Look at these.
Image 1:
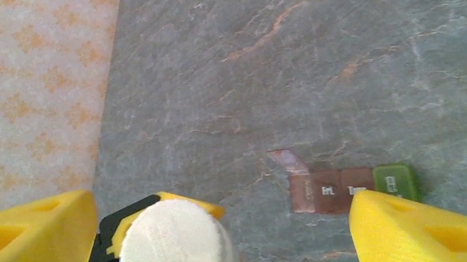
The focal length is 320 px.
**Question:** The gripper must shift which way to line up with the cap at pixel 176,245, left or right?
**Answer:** Left

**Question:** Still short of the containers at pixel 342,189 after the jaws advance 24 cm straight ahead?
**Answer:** No

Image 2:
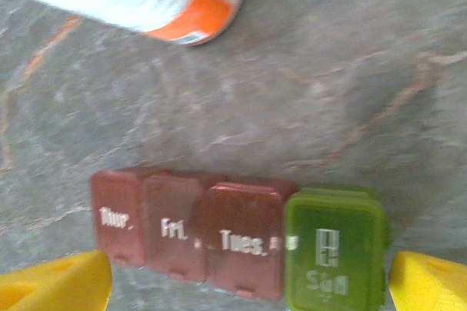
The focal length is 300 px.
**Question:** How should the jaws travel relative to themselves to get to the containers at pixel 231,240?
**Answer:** 1 cm to the left, 0 cm up and 1 cm forward

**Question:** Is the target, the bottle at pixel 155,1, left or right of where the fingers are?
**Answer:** Left

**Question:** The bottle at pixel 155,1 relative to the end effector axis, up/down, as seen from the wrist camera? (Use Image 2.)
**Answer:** 7 cm up

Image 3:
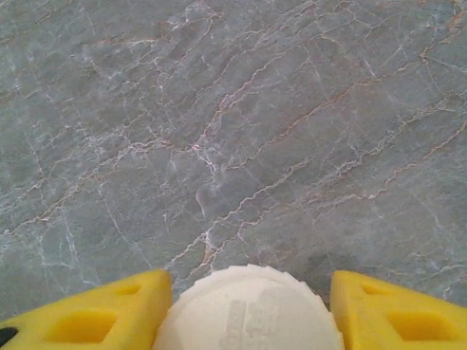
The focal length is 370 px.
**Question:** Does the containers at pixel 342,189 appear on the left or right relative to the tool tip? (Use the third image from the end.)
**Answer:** Right

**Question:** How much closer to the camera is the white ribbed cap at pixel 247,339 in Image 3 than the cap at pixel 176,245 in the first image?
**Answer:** 5 cm

